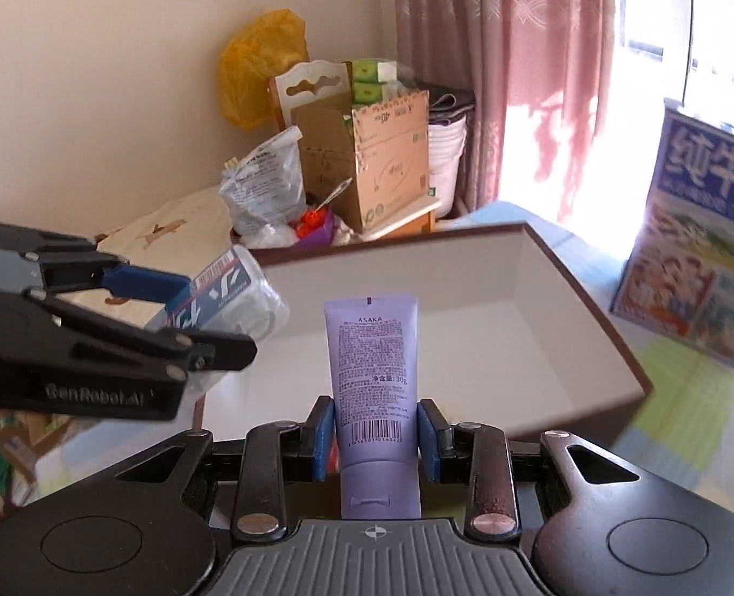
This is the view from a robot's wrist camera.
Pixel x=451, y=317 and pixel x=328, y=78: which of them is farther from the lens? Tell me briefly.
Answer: Farther: pixel x=328, y=78
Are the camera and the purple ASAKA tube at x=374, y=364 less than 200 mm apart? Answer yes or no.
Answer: Yes
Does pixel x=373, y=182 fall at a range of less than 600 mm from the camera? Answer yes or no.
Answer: No
